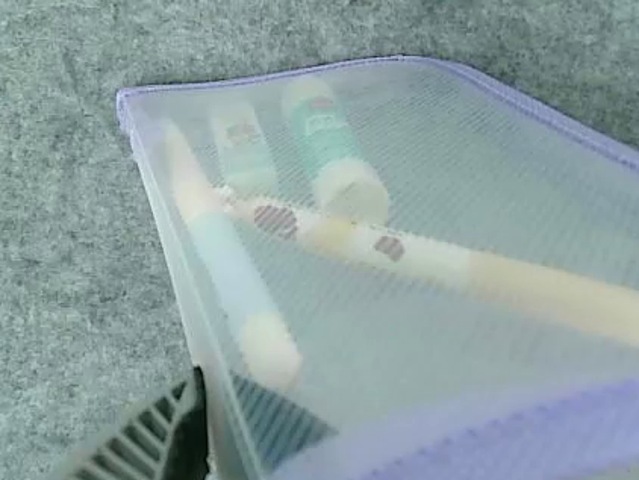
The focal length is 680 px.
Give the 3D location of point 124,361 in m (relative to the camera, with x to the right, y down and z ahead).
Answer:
(-0.074, 0.046, 0.254)

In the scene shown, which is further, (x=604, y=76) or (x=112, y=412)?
(x=604, y=76)

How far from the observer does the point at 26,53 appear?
249mm

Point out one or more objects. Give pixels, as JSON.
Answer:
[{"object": "pouch", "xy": [464, 296]}]

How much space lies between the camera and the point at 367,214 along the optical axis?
190 millimetres

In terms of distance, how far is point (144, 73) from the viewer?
256 mm

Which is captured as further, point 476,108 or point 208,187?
point 476,108

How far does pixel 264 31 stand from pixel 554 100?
0.12 m

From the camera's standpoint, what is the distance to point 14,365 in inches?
9.73

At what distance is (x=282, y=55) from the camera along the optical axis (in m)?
0.27

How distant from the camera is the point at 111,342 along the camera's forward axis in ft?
0.83

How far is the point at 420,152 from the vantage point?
21.2 centimetres

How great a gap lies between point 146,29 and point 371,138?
10.1 centimetres

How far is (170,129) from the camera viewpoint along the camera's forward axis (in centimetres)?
22.2

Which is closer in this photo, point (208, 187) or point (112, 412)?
point (208, 187)

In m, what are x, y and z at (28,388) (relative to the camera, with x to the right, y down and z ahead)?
(-0.110, 0.056, 0.248)

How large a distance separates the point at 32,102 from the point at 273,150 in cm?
10.1

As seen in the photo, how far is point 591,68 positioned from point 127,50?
180mm
